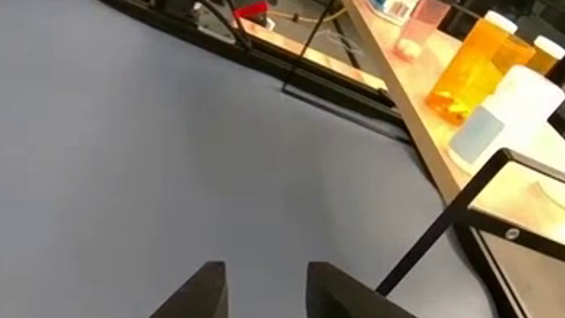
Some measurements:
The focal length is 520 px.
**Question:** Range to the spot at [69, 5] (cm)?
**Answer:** 59.4

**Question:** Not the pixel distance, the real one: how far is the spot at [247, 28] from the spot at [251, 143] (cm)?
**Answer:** 25.7

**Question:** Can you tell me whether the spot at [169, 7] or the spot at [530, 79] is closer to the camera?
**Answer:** spot at [530, 79]

